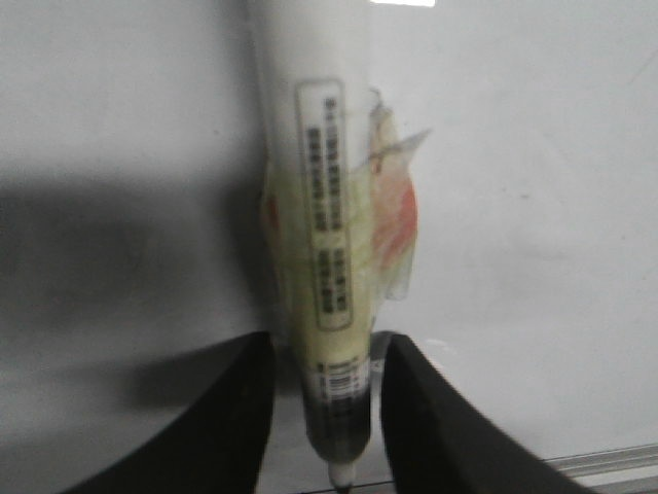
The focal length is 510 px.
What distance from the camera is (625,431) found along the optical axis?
0.161 metres

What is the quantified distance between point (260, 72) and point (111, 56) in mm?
32

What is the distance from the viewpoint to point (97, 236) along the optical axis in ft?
0.327

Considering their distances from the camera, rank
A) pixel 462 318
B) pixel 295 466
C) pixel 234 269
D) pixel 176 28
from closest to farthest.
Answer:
pixel 176 28 → pixel 234 269 → pixel 462 318 → pixel 295 466

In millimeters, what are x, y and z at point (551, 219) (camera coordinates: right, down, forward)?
(50, -1, 115)

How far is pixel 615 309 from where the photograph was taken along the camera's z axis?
0.434ft

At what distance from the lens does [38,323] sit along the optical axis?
108 millimetres

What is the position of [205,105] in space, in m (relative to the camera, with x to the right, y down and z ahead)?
(-0.022, -0.022, 0.091)

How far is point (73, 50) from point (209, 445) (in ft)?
0.217

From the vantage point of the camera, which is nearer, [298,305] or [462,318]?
[298,305]

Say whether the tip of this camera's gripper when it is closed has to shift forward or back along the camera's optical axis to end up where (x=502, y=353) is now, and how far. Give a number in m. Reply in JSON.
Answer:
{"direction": "forward", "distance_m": 0.018}

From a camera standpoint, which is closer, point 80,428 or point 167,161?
point 167,161

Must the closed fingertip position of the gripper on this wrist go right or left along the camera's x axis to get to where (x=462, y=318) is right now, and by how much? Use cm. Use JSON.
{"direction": "right", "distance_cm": 3.3}

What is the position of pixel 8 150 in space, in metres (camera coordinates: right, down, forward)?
(-0.057, -0.013, 0.091)

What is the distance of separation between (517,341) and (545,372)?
0.016m

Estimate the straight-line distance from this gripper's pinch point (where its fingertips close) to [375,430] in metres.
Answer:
0.039

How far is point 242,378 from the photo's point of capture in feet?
0.297

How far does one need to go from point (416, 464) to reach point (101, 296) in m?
0.070

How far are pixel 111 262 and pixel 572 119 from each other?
9.7 cm

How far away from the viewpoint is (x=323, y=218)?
75 mm

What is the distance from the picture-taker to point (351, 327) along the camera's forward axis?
0.287 ft

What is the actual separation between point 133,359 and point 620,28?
12.1cm

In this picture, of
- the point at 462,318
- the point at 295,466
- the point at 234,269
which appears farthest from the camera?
the point at 295,466

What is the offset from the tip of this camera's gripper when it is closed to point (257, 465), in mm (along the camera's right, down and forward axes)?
(-13, 11, -22)

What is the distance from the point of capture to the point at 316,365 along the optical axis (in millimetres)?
92

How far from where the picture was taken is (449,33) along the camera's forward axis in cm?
9.0

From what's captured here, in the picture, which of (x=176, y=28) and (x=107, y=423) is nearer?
(x=176, y=28)
